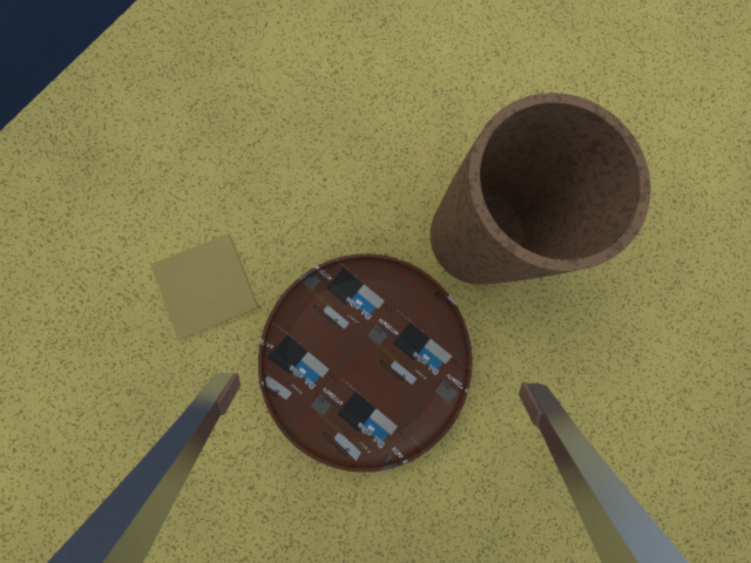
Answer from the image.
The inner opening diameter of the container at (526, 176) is 71 mm.
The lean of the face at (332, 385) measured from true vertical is 90°.
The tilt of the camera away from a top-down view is 7°.
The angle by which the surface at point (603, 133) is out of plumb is 0°.
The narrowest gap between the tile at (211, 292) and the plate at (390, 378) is 15 mm.
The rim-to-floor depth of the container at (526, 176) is 94 mm.
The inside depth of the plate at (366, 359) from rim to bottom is 10 mm.
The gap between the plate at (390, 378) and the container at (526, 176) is 12 mm.
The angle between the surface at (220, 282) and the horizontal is 0°.
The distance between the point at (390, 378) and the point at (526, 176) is 158 mm.
